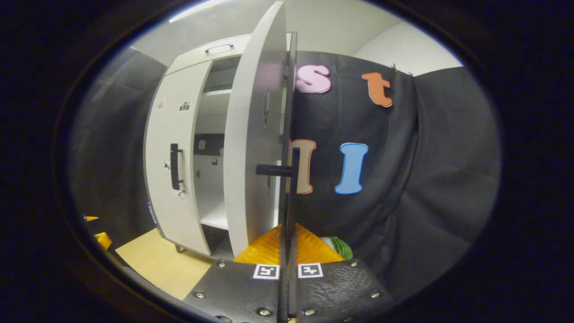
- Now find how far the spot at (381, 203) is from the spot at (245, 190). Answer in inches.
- Best guess: 30.8 in.
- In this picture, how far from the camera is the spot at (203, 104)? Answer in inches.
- I'd estimate 15.5 in.
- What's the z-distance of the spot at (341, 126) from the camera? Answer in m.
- Its depth is about 0.594 m.
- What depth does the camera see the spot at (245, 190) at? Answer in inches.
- 3.4 in.
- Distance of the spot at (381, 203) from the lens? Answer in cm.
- The depth is 62.7 cm.
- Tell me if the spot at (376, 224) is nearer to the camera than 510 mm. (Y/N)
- N
